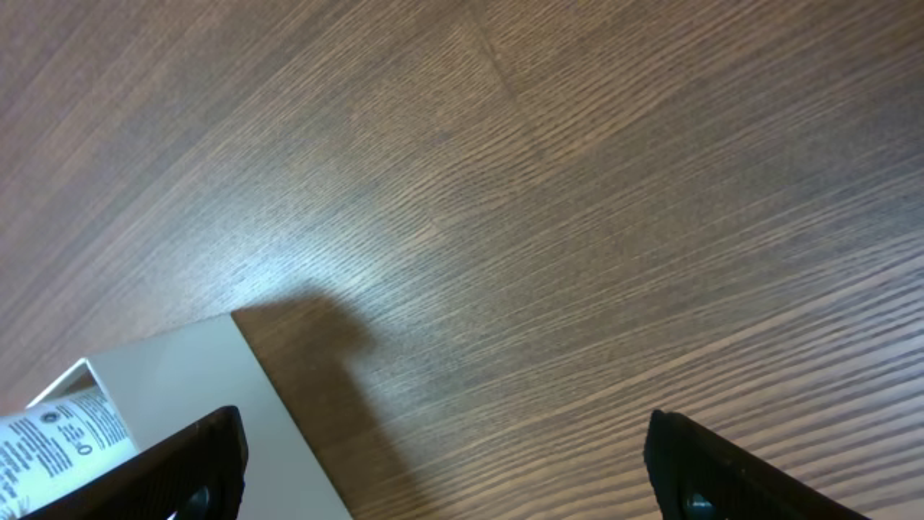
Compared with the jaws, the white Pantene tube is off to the left.
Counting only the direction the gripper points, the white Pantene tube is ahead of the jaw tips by 0.11m.
